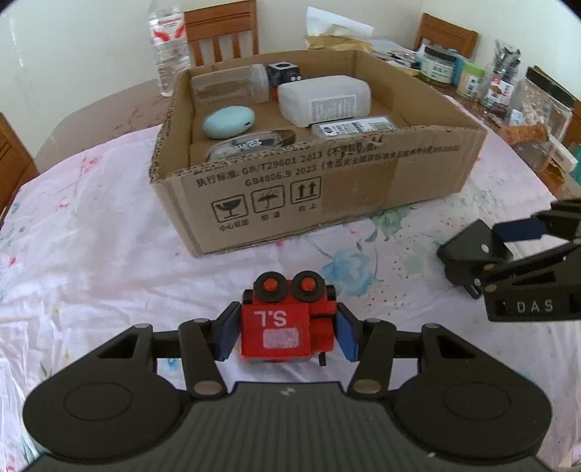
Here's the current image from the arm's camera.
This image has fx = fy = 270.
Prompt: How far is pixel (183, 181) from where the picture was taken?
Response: 13.3 centimetres

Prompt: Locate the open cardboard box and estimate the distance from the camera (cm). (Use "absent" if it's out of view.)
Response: (326, 189), 17.1 centimetres

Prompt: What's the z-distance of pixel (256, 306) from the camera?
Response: 13.4 centimetres

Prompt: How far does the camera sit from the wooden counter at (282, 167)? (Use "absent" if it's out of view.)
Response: absent

